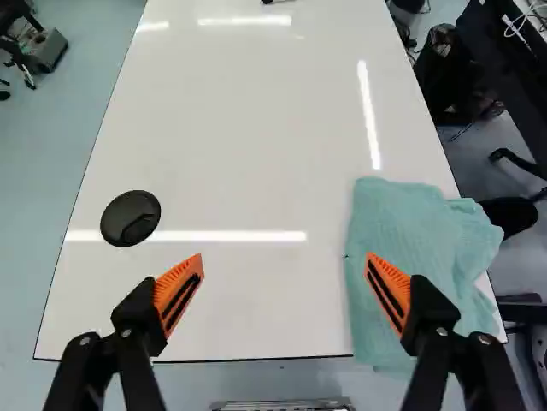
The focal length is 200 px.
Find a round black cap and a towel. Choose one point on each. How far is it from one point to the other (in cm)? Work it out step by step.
Round black cap: at (130, 219), depth ≈ 30.3 cm
Towel: at (420, 240), depth ≈ 25.5 cm
Gap across the image ≈ 40.2 cm
Depth gap = 30.3 - 25.5 = 4.8 cm
Straight-line distance = sqrt(gap across the image^2 + depth gap^2) = sqrt(40.2^2 + 4.8^2) = 40.5 cm
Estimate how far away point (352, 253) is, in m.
0.27
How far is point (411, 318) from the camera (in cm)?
11.2
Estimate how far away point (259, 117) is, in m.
0.37
